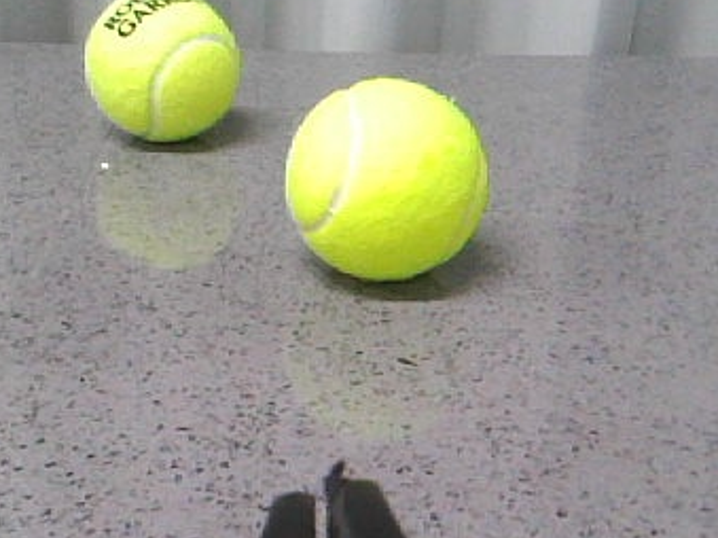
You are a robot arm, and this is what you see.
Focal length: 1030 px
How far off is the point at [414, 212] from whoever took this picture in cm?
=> I'd estimate 31 centimeters.
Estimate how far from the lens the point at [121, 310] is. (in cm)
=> The point at [121, 310] sits about 32 centimeters away.
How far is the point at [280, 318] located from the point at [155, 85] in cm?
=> Best guess: 16 centimeters.
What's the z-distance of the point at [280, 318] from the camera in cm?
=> Approximately 32 centimeters.
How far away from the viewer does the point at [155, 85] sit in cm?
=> Approximately 43 centimeters.
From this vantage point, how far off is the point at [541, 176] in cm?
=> 44 centimeters, roughly.
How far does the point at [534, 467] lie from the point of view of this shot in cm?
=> I'd say 25 centimeters.
